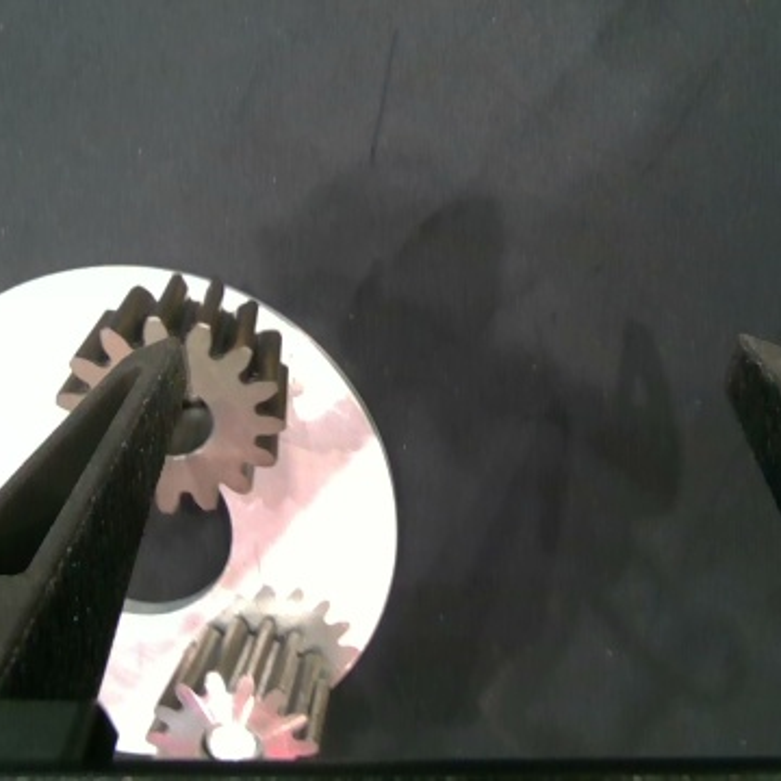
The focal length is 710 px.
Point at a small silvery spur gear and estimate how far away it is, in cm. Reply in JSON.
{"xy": [254, 723], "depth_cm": 16.8}
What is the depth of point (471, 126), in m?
0.170
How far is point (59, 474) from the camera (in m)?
0.091
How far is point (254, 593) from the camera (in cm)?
19.2
